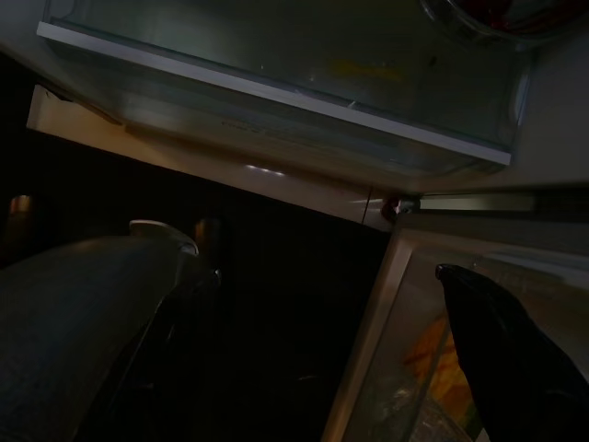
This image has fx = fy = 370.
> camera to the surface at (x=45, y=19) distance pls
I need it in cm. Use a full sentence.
The picture puts the surface at (x=45, y=19) at a depth of 30.8 cm.
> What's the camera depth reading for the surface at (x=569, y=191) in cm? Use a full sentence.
From where the picture was taken, the surface at (x=569, y=191) is about 31.4 cm away.
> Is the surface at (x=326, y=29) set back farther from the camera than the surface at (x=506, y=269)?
yes
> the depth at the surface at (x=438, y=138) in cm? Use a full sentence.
The distance from the camera to the surface at (x=438, y=138) comes out to 35.6 cm.
